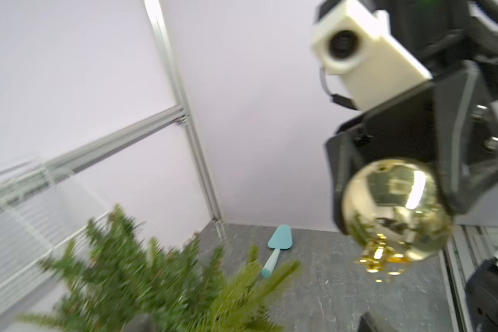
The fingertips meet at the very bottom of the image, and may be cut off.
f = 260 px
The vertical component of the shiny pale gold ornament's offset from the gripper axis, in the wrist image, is fourteen millimetres up.
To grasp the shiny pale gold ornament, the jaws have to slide right.
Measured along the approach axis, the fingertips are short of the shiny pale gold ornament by forty-five millimetres.
